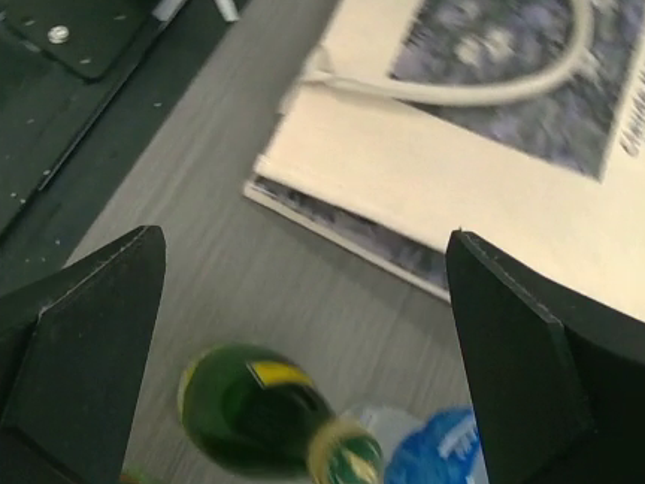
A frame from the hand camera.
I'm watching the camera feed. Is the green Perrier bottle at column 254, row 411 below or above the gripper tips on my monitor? In the picture, the green Perrier bottle at column 254, row 411 is below the gripper tips.
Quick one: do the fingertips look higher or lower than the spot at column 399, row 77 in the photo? In the photo, the fingertips appear lower than the spot at column 399, row 77.
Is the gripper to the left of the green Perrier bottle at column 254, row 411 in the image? no
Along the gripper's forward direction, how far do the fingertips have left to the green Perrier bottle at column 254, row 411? I'd say 0.3 in.
